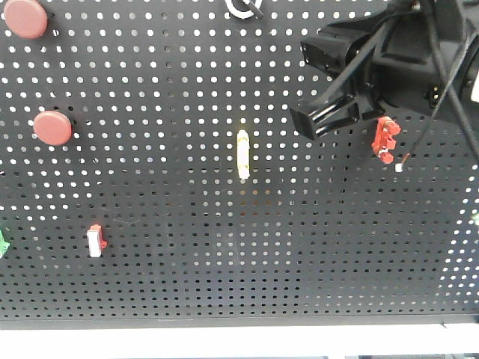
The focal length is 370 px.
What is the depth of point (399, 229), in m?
0.492
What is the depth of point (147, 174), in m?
0.447
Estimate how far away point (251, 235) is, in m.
0.490
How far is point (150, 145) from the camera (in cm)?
42.9
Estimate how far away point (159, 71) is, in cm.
39.4
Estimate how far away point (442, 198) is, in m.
0.473
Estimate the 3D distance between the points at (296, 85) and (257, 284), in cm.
28.4
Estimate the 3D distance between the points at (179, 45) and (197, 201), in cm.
18.8
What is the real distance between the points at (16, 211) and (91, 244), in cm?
10.1
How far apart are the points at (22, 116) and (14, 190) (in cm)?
9.9
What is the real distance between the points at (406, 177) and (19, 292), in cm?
55.0
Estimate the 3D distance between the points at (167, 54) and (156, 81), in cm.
3.1
